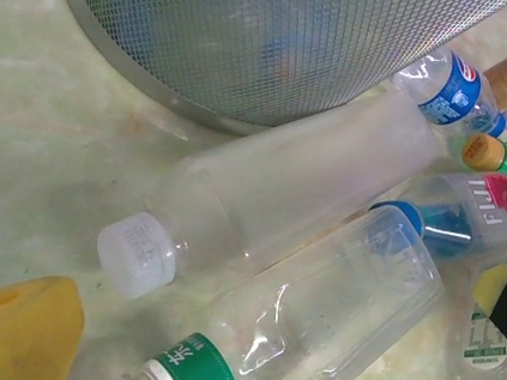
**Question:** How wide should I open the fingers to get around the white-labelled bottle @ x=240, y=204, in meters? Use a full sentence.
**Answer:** To grasp the white-labelled bottle @ x=240, y=204, the gripper must open about 0.06 meters.

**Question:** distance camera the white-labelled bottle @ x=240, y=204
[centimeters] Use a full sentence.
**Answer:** The depth of the white-labelled bottle @ x=240, y=204 is 20 centimeters.

